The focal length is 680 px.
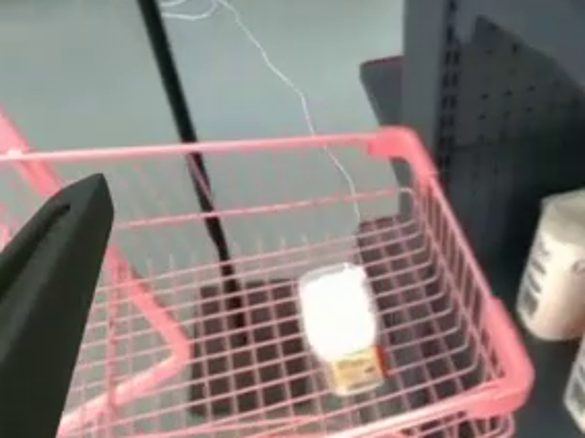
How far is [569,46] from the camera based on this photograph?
400mm

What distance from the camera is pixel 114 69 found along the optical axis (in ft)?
7.28

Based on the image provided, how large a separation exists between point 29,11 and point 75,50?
0.35m

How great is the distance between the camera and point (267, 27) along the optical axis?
229.8cm

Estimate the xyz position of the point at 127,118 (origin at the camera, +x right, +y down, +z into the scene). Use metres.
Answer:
(-0.491, -0.300, 2.030)

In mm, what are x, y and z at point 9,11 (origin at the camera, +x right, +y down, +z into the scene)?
(-1039, -765, 2520)

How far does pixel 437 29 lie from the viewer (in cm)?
61.5

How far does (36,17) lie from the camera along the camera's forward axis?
2483mm

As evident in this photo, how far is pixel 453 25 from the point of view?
597 millimetres

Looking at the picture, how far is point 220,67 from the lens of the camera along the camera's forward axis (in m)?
2.16

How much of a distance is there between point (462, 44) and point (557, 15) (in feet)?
0.69

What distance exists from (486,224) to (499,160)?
0.10 m

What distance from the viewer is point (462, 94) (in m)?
0.65

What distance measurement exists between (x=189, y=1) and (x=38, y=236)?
2.50 metres

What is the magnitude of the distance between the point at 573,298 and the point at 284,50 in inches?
66.60

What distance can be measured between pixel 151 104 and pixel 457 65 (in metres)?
1.56

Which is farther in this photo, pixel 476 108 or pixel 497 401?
pixel 476 108

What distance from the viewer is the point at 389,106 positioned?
0.99 meters

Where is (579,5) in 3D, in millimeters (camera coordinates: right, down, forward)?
(169, -126, 387)
